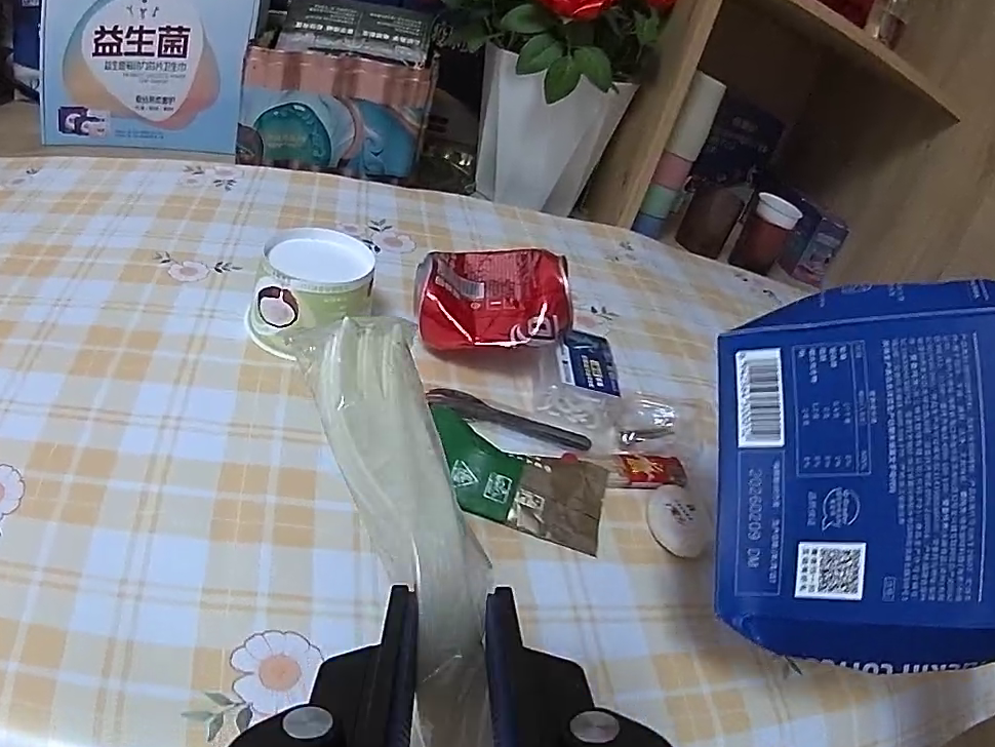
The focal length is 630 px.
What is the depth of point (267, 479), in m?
0.309
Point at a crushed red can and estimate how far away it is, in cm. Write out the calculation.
Location: (477, 298)
Edge pixels: (416, 302), (569, 298)
Apparent size = sqrt((569 - 416)**2 + (302 - 298)**2) = 153 px
Actual size ~ 9.5 cm
Distance = focal length * actual size / apparent size = 630 * 9.5 / 153 = 39.1 cm
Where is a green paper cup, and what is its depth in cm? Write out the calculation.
Location: (311, 275)
Edge pixels: (256, 280), (369, 309)
Apparent size = sqrt((369 - 256)**2 + (309 - 280)**2) = 117 px
Actual size ~ 7.2 cm
Distance = focal length * actual size / apparent size = 630 * 7.2 / 117 = 38.8 cm
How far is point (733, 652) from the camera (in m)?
0.299
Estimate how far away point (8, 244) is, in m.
0.397
